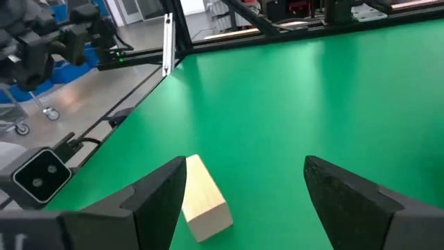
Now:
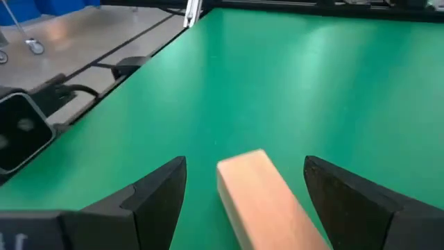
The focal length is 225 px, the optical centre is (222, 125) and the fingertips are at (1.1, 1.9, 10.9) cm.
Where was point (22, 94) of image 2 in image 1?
[48, 149]
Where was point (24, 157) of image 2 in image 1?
[52, 191]
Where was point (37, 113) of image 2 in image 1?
[59, 161]
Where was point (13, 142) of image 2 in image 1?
[45, 182]
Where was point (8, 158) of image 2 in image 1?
[42, 193]
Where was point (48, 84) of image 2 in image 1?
[63, 141]
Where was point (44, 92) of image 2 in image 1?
[61, 146]
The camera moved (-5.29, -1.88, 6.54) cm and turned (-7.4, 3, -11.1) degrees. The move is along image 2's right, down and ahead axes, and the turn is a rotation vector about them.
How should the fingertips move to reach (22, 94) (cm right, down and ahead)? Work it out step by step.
In image 1: (48, 149)
Lens distortion: small
With the camera's turn undone = (48, 149) rotated by (7.4, -3, 11.1) degrees = (29, 84)
Shift in y = 84 - 94 = -10 px
Pixels from centre = 84 - 125 = -41 px
Depth = (focal length · move down - pixels from centre · move ahead) / shift = (225 · (-1.88) - (-41) · 6.54) / (-10) = (-423 - (-268.14)) / (-10) = -154.86 / (-10) = 15.5 cm
Right of the camera ≈ -14.0 cm
Down from the camera ≈ -2.2 cm
From the fingertips = (right, down, depth) - fingertips = (-14.0, -2.2, 15.5) - (1.1, 1.9, 10.9) = (-15.1, -4.1, 4.6) cm
Would closing now pinch that exact spot? no
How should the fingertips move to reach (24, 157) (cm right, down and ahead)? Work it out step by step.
In image 1: (52, 191)
Lens distortion: small
With the camera's turn undone = (52, 191) rotated by (7.4, -3, 11.1) degrees = (29, 127)
Shift in y = 127 - 157 = -30 px
Pixels from centre = 127 - 125 = 2 px
Depth = (focal length · move down - pixels from centre · move ahead) / shift = (225 · (-1.88) - 2 · 6.54) / (-30) = (-423 - 13.08) / (-30) = -436.08 / (-30) = 14.5 cm
Right of the camera ≈ -13.0 cm
Down from the camera ≈ 2.1 cm
From the fingertips = (right, down, depth) - fingertips = (-13.0, 2.1, 14.5) - (1.1, 1.9, 10.9) = (-14.1, 0.2, 3.6) cm
Would closing now pinch that exact spot? no
